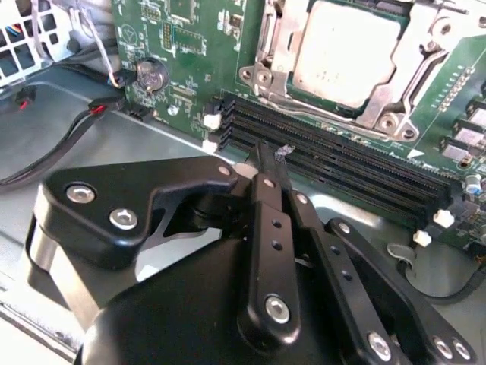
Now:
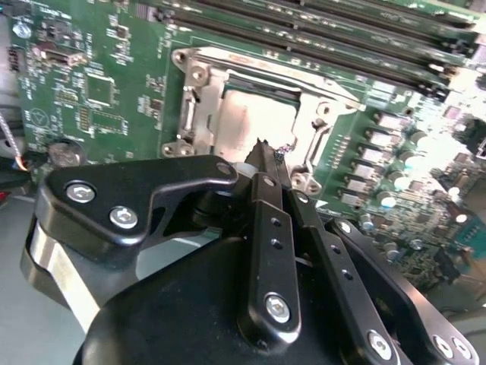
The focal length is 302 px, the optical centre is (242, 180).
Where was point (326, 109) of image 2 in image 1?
[446, 27]
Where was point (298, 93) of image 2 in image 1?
[409, 5]
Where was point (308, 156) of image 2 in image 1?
[408, 92]
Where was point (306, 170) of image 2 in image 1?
[402, 110]
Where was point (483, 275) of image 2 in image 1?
out of view
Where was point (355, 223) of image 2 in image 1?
[455, 184]
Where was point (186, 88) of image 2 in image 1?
[268, 1]
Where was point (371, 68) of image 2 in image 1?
out of view
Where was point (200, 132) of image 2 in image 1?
[280, 55]
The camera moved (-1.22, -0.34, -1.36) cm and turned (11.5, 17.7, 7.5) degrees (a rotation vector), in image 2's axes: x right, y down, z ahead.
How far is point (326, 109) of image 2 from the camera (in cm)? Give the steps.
Match in image 1: (446, 27)
Lens distortion: small
Without the rotation = (446, 27) rotated by (-11.5, -17.7, -7.5) degrees = (308, 96)
Parallax in x = 308 - 326 = -18 px
Pixels from centre = 308 - 242 = 66 px
Depth = (focal length * move right - pixels from centre * move ahead) / parallax = (302 * (-1.22) - 66 * (-1.36)) / (-18) = (-368.44 - (-89.76)) / (-18) = -278.68 / (-18) = 15.5 cm
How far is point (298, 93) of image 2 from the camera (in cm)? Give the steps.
Match in image 1: (409, 5)
Lens distortion: small
Without the rotation = (409, 5) rotated by (-11.5, -17.7, -7.5) degrees = (278, 80)
Parallax in x = 278 - 298 = -20 px
Pixels from centre = 278 - 242 = 36 px
Depth = (focal length * move right - pixels from centre * move ahead) / parallax = (302 * (-1.22) - 36 * (-1.36)) / (-20) = (-368.44 - (-48.96)) / (-20) = -319.48 / (-20) = 16.0 cm
